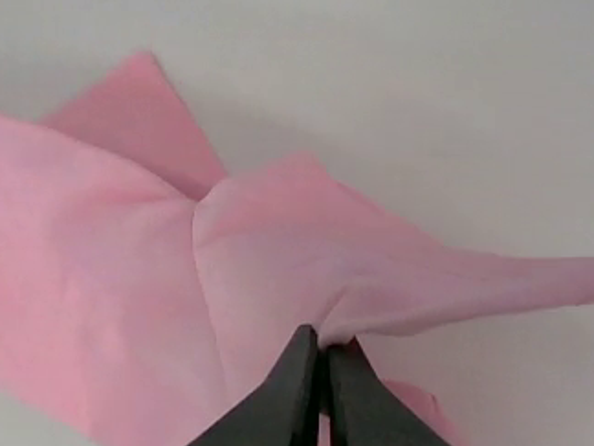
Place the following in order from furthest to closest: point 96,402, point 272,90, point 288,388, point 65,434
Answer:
point 272,90
point 65,434
point 96,402
point 288,388

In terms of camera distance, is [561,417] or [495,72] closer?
[561,417]

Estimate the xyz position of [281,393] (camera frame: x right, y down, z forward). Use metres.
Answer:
(-0.002, 0.025, 0.104)

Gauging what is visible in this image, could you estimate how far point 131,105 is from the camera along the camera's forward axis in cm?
52.1

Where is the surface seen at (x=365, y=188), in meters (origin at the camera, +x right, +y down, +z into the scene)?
(0.046, -0.023, 0.472)

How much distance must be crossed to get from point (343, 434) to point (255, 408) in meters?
0.015

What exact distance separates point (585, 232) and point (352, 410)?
38.3 cm

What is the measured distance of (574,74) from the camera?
474mm

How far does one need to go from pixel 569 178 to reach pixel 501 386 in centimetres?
14.0

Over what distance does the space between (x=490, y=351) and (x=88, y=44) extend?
36.4 cm

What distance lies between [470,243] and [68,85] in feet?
1.024

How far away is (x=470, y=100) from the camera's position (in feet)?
1.575

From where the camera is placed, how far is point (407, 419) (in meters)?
0.093

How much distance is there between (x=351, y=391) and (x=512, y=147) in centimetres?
39.1

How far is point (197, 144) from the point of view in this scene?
1.649 feet

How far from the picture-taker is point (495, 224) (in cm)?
44.9

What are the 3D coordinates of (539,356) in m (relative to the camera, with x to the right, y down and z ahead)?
(0.146, 0.080, 0.418)

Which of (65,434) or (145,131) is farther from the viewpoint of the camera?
(145,131)

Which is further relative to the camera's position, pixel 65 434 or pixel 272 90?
pixel 272 90

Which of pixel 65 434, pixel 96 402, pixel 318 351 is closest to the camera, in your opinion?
pixel 318 351

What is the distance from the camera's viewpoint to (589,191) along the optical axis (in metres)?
0.446

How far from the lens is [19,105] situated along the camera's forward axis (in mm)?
539

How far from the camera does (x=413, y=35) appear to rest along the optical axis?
502mm
